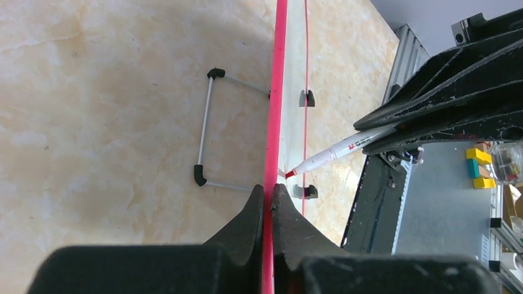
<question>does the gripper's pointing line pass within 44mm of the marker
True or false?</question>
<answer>False</answer>
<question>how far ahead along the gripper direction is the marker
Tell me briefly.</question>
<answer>Looks like 50mm.</answer>
